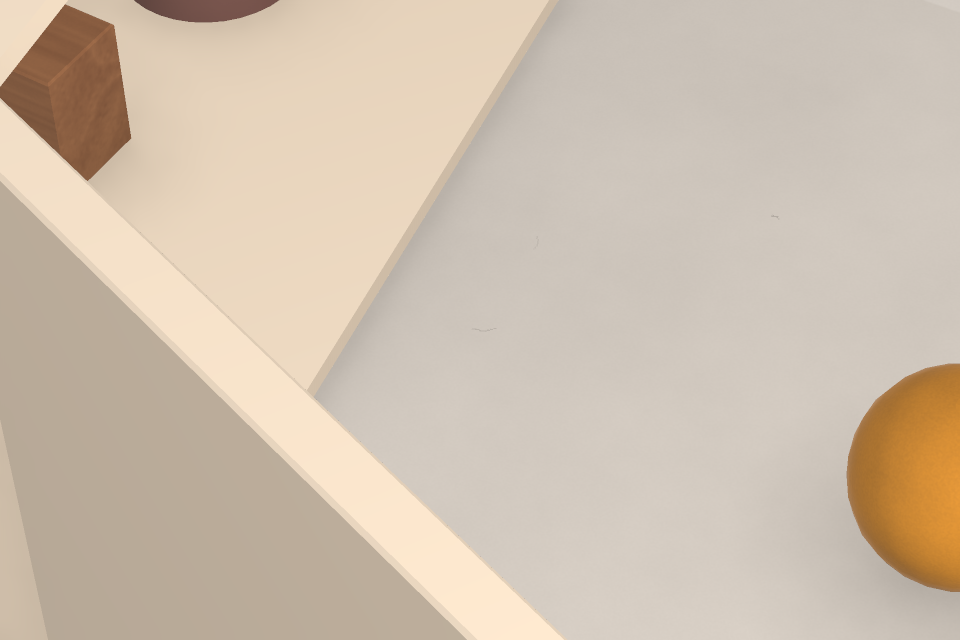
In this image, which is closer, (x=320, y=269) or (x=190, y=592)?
(x=190, y=592)

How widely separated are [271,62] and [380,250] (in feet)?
0.319

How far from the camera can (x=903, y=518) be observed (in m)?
0.812

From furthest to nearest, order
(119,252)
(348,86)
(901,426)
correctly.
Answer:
(348,86)
(901,426)
(119,252)

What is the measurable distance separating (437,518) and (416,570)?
0.013 m

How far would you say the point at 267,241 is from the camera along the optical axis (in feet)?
3.079

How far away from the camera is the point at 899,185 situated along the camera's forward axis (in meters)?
0.958

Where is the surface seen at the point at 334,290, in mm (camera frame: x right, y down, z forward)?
(-45, -9, 923)

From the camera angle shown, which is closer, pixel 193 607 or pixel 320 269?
pixel 193 607

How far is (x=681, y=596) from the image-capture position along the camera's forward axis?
2.778 ft

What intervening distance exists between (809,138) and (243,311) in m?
0.198

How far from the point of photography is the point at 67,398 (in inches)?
26.02

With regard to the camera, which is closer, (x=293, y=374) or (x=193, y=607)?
(x=193, y=607)

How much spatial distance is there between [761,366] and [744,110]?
11.4 cm

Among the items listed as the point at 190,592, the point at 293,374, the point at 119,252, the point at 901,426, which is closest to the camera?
the point at 119,252

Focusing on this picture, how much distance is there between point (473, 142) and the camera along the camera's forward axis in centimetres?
97.7

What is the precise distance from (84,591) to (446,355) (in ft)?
0.699

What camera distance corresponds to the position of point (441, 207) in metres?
0.957

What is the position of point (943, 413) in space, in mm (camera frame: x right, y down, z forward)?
(127, 26, 813)

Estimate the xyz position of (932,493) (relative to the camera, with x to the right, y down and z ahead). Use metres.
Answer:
(0.123, 0.047, 0.806)

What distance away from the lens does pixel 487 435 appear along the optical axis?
0.890 meters

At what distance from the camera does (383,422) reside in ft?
2.935

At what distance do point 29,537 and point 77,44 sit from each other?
0.234 m
